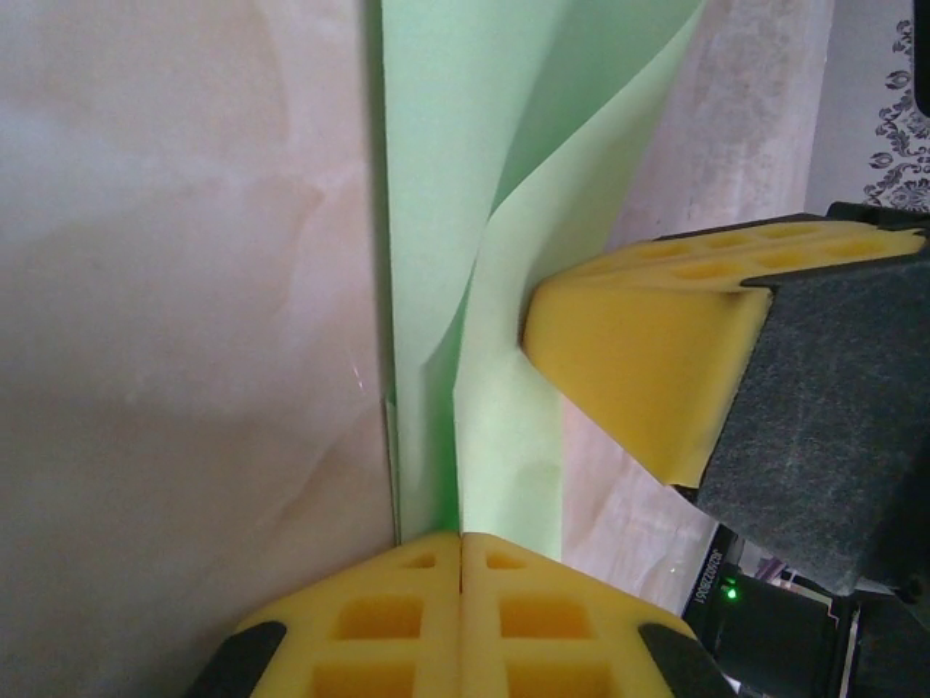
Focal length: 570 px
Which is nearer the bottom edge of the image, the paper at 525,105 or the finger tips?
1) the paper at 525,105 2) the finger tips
2
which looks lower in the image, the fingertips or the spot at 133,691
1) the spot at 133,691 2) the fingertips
1
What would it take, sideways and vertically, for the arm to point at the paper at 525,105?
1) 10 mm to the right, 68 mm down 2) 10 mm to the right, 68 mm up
2
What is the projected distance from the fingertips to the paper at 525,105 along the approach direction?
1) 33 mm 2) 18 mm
1
